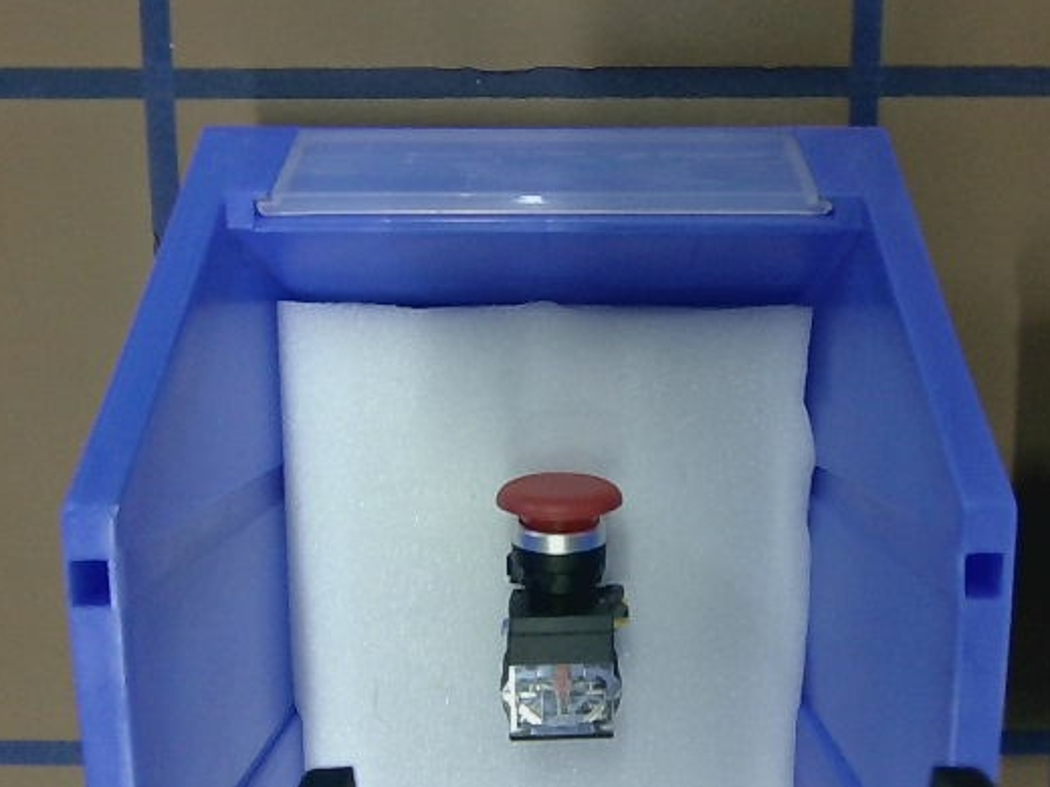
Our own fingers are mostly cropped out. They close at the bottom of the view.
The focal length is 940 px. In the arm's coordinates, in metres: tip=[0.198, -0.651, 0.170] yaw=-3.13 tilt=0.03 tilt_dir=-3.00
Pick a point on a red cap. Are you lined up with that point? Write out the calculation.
Red cap: at (548, 501)
Where the gripper would land: (610, 584)
Error right in the picture ~ -0.019 m
Error up in the picture ~ 0.030 m
Picture right, in the arm's axes = (cos(yaw), sin(yaw)) = (cos(-3.13), sin(-3.13)) = (-1.000, -0.012)
Picture up, in the arm's axes = (-sin(yaw), cos(yaw)) = (0.012, -1.000)
Move = error right * picture right + error up * picture up = -0.019 * (-1.000, -0.012) + 0.030 * (0.012, -1.000) = (0.019, -0.030) m
Target = tip + move = (0.198, -0.651) + (0.019, -0.030) = (0.217, -0.681) m
Distance to move = sqrt(0.019**2 + (-0.030)**2) = 0.036 m
Lined up (within 0.02 m)? 0.036 >= 0.02, so no
